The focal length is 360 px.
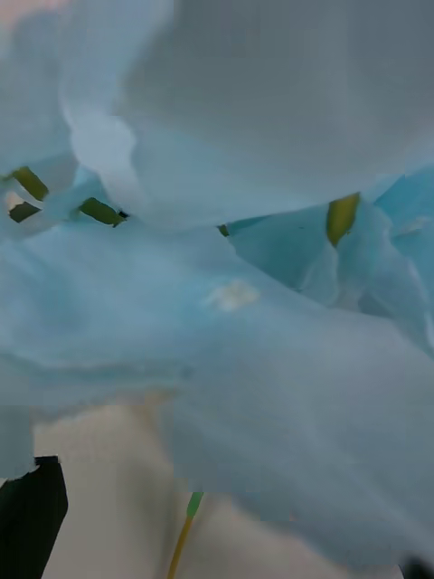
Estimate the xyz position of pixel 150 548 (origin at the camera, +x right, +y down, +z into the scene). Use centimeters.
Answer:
(-2.6, 10.8, 14.7)

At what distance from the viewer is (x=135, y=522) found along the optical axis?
0.15 metres

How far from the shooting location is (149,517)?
0.15 meters

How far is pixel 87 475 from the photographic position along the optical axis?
0.15 meters

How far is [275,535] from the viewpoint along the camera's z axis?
13.9 centimetres

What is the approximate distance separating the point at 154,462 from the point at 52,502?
2.47 inches

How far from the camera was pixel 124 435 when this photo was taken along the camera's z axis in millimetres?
147

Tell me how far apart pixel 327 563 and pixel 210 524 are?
1.87 inches

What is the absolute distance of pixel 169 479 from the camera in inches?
5.70

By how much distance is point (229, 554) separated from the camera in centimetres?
14.2

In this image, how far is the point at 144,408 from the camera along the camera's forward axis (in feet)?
0.48

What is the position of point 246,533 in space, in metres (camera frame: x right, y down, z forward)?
(0.014, 0.097, 0.141)

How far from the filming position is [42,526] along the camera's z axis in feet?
0.27

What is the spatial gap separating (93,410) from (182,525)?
0.196 ft

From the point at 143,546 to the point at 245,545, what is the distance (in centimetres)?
4.3

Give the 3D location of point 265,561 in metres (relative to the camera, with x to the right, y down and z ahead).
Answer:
(0.021, 0.108, 0.140)

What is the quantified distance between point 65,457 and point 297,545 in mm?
101
